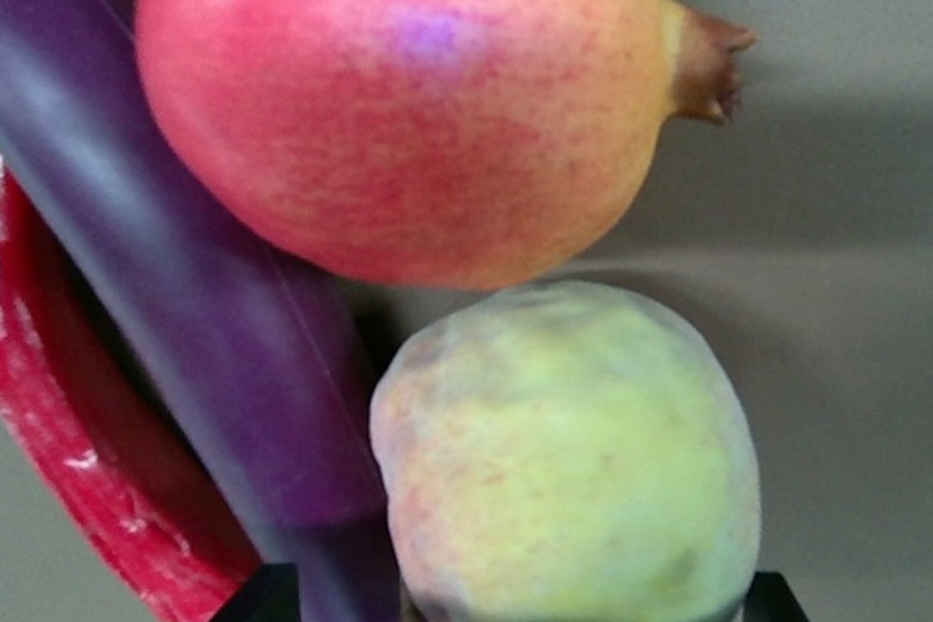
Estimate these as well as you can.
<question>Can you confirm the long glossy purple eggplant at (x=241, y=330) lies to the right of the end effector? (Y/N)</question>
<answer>N.</answer>
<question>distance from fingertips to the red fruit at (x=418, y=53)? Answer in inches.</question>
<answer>The Euclidean distance from the gripper fingertips to the red fruit at (x=418, y=53) is 4.7 in.</answer>
